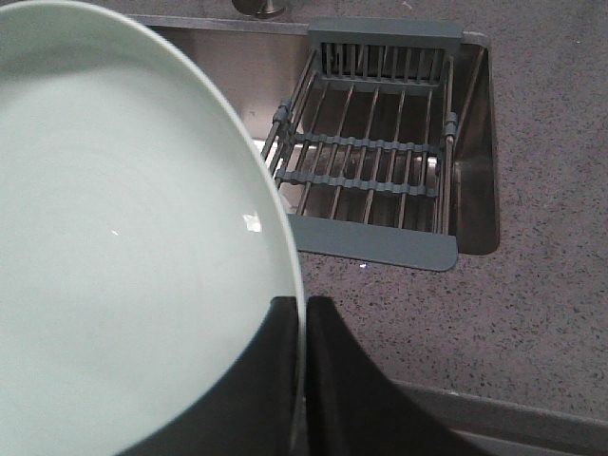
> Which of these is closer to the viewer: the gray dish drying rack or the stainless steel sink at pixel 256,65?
The gray dish drying rack.
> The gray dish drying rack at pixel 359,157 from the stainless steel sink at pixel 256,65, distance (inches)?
9.1 inches.
